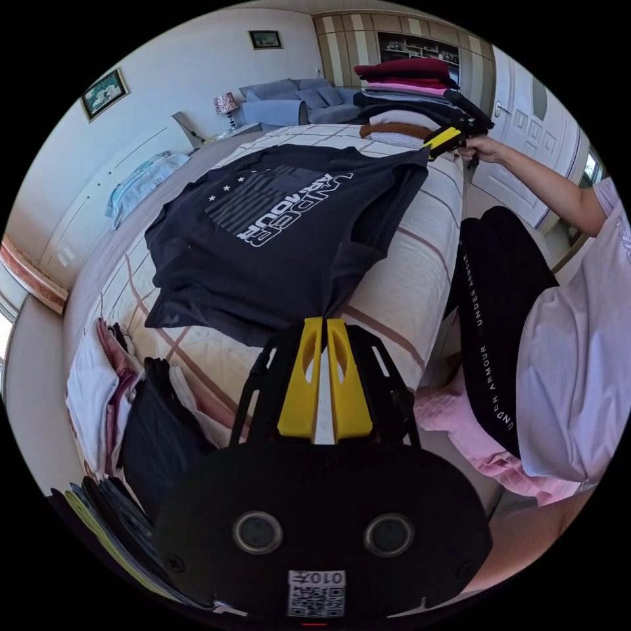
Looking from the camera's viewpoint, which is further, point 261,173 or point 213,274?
point 261,173

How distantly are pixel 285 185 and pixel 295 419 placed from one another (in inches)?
20.36

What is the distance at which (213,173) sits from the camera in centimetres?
48.1

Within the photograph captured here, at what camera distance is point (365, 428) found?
0.061 metres

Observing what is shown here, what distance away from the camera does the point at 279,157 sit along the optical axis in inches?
19.43

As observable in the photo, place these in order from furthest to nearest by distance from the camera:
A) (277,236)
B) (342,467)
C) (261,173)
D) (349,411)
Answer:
(261,173) > (277,236) > (349,411) > (342,467)

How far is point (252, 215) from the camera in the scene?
35.9 centimetres

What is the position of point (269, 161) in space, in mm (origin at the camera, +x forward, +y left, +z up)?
(493, 175, 567)

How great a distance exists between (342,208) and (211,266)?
0.278 m

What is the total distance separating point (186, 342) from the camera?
26.9 centimetres

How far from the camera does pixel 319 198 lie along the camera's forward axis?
352 millimetres

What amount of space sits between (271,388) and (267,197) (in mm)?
466

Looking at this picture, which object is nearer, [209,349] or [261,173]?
[209,349]

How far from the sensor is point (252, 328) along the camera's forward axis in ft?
0.828

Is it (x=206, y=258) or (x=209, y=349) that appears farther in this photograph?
(x=206, y=258)

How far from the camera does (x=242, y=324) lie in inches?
10.06

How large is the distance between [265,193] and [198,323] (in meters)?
0.356

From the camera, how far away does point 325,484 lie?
0.041 m

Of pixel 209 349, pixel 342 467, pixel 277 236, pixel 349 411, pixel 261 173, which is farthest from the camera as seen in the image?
pixel 261 173

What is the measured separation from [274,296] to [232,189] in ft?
1.470

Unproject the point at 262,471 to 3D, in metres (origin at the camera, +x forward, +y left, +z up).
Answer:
(0.043, 0.017, -0.045)

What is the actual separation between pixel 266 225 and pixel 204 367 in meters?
0.288

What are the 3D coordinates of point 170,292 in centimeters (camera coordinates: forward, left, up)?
(29.6, 29.7, 5.9)
